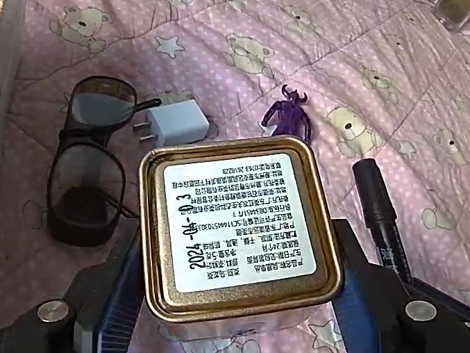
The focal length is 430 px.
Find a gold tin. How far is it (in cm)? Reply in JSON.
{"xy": [236, 224], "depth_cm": 9.9}
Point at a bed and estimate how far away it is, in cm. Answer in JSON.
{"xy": [410, 92], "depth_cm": 52.8}
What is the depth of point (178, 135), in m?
0.328
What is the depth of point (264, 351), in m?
0.255
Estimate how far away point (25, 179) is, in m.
0.270
